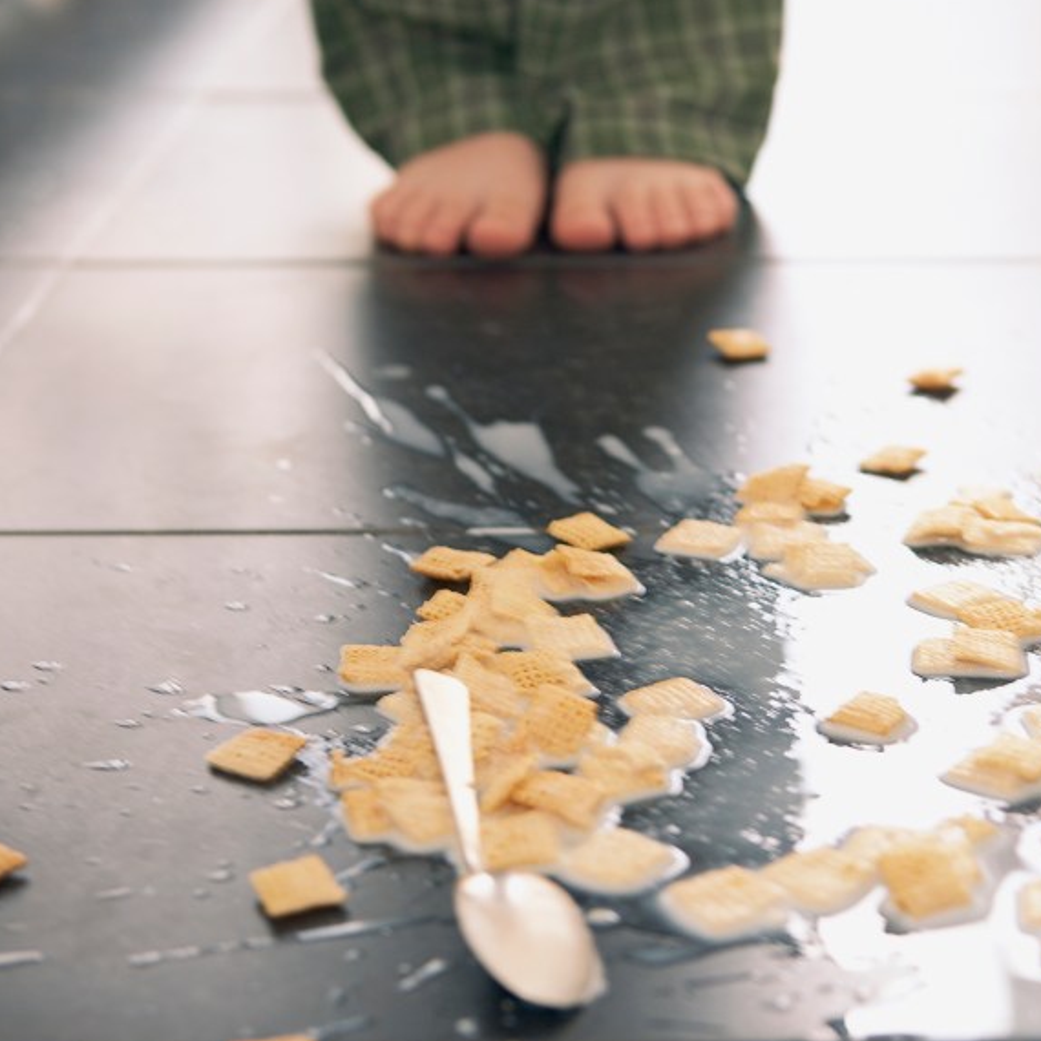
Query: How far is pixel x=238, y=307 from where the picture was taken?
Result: 124.9 cm
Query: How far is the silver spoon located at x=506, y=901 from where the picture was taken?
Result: 81.4 cm
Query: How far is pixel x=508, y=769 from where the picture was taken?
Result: 87.4 cm
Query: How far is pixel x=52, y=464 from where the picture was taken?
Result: 109.1 cm
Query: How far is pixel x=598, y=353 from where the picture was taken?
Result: 119.3 cm
